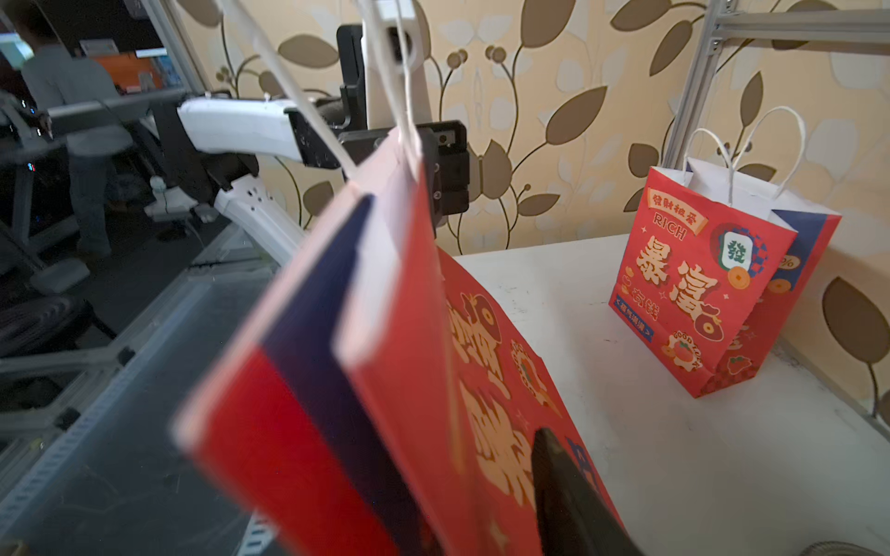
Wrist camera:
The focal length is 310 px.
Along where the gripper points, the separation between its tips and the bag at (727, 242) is 28.9 cm.
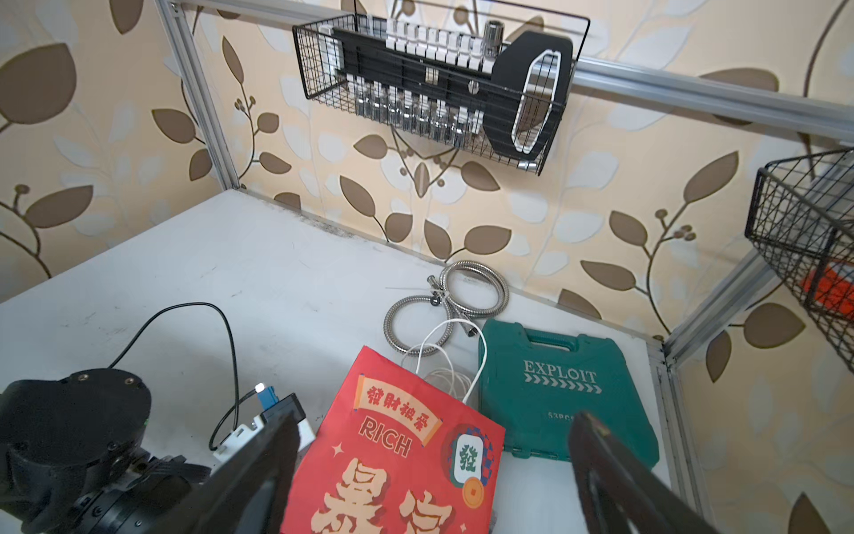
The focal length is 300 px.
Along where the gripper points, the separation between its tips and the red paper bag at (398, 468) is 12.6 cm.
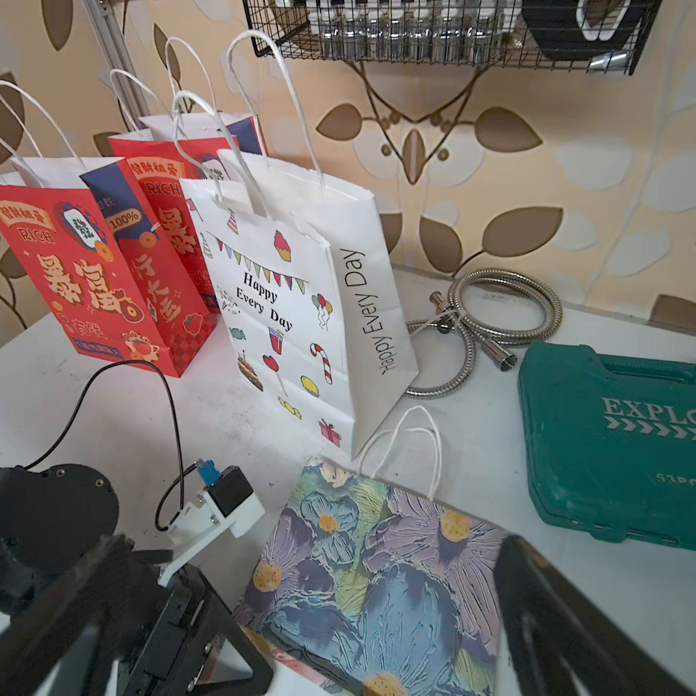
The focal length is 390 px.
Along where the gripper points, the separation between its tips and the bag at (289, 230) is 21.3 cm.
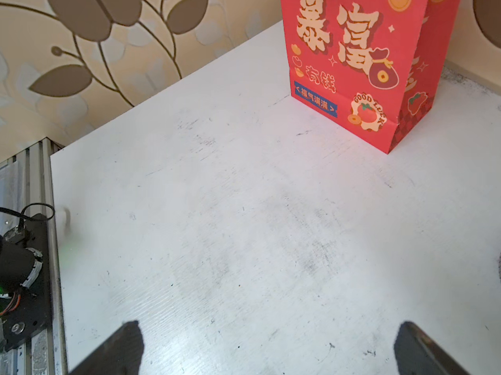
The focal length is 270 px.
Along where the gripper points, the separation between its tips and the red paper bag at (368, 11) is 26.9 cm.
